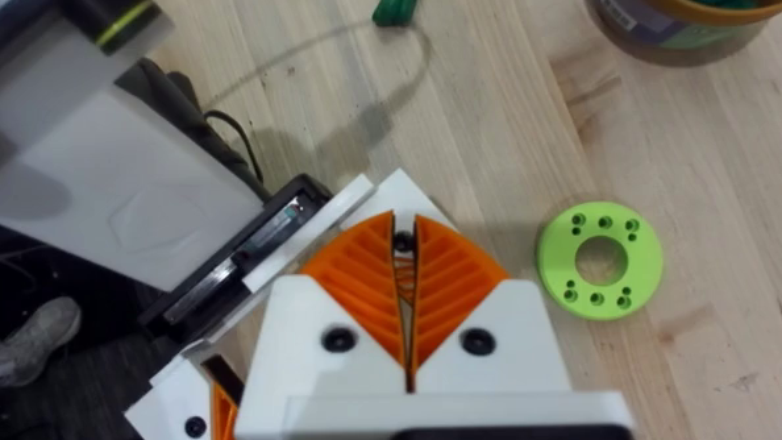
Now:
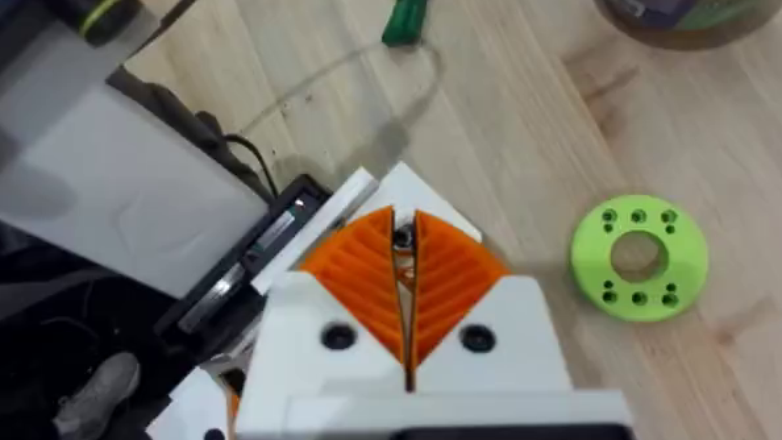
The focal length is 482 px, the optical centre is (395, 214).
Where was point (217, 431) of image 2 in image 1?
[198, 419]
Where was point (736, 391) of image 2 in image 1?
[670, 386]
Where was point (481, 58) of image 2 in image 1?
[471, 49]
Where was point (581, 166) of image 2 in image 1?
[556, 168]
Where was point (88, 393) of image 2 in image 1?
[24, 337]
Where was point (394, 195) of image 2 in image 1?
[389, 198]
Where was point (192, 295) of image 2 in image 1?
[180, 289]
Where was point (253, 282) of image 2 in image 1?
[244, 279]
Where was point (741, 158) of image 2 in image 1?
[702, 175]
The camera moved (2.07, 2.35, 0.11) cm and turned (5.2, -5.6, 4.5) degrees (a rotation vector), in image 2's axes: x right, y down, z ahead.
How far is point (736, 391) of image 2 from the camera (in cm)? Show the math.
Same point in image 1: (670, 386)
Lens distortion: small
Corrected for the turn = (670, 386) rotated by (-5.2, 5.6, -4.5) degrees = (765, 424)
Parallax in y = 424 - 391 = 33 px
Pixels from centre = 424 - 214 = 210 px
Depth = (focal length * move down - pixels from centre * move ahead) / parallax = (482 * 2.35 - 210 * 0.11) / 33 = (1132.7 - 23.1) / 33 = 1109.6 / 33 = 33.6 cm
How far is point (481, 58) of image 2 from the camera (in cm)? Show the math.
Same point in image 1: (471, 49)
Lens distortion: small
Corrected for the turn = (471, 49) rotated by (-5.2, 5.6, -4.5) degrees = (506, 87)
Parallax in y = 87 - 58 = 29 px
Pixels from centre = 87 - 214 = -127 px
Depth = (focal length * move down - pixels from centre * move ahead) / parallax = (482 * 2.35 - (-127) * 0.11) / 29 = (1132.7 - (-13.97)) / 29 = 1146.67 / 29 = 39.5 cm
